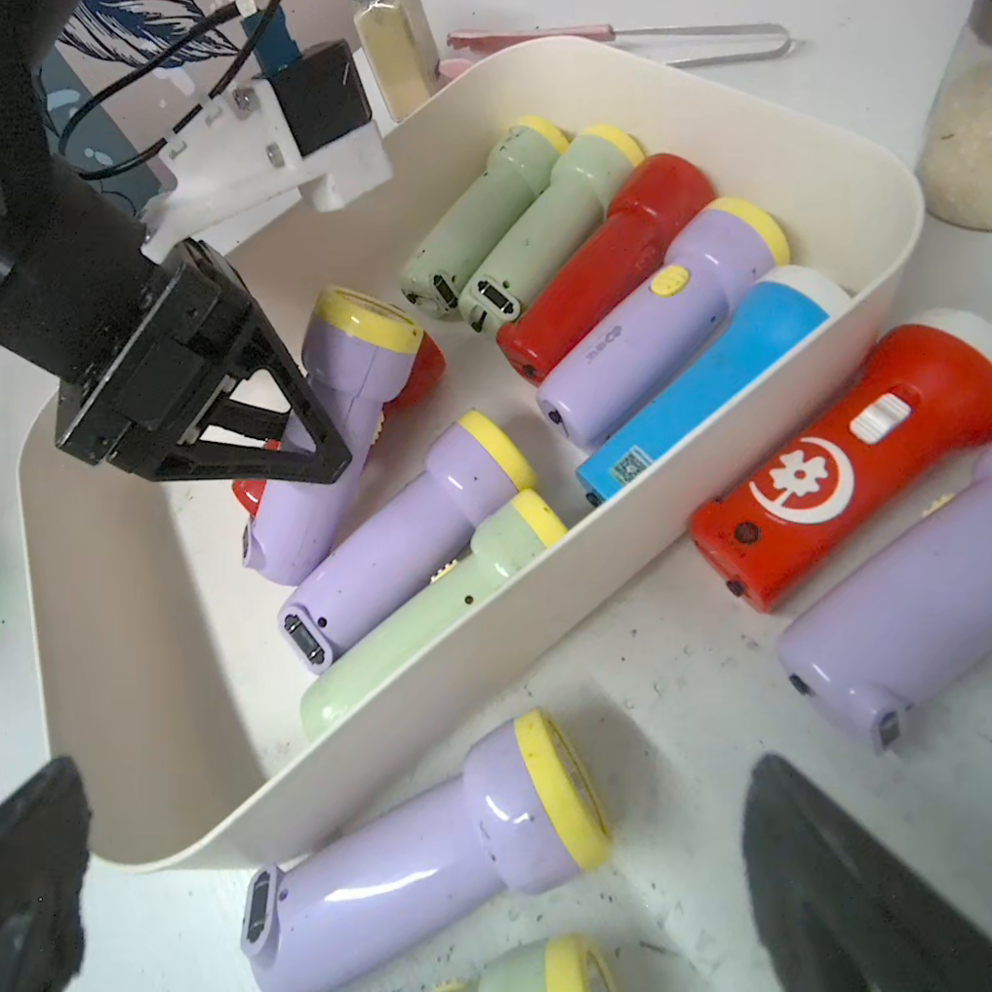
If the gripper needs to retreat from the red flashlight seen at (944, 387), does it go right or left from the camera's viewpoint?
left
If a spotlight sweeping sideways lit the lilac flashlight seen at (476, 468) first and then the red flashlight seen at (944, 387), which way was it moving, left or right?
right
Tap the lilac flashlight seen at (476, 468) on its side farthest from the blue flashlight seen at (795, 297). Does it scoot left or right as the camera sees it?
right
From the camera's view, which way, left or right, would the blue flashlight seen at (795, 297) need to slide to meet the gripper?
left
